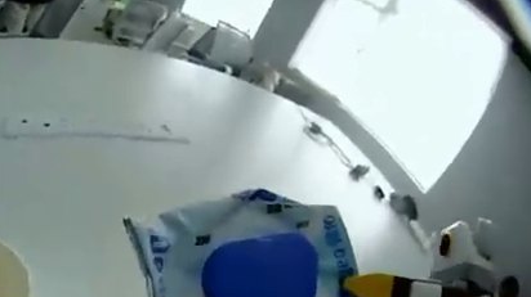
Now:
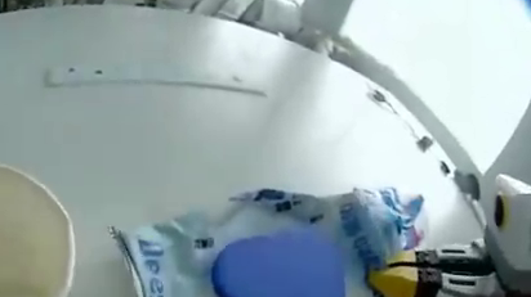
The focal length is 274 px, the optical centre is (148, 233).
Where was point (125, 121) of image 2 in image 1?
[69, 175]
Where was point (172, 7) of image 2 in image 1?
[127, 36]
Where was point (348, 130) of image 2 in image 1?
[272, 170]
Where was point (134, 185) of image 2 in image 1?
[74, 232]
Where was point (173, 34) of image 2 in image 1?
[120, 77]
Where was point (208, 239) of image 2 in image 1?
moved
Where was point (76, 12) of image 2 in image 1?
[36, 46]
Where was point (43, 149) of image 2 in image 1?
[4, 199]
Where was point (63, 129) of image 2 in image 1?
[20, 180]
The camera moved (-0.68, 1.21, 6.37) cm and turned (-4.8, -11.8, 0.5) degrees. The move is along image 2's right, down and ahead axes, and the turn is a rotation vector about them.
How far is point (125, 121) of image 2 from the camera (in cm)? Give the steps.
Same point in image 1: (69, 175)
Lens distortion: too large to triangulate
Estimated depth ≈ 23.3 cm
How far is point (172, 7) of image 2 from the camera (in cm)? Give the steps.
Same point in image 1: (127, 36)
Lens distortion: too large to triangulate
Estimated depth ≈ 212.8 cm
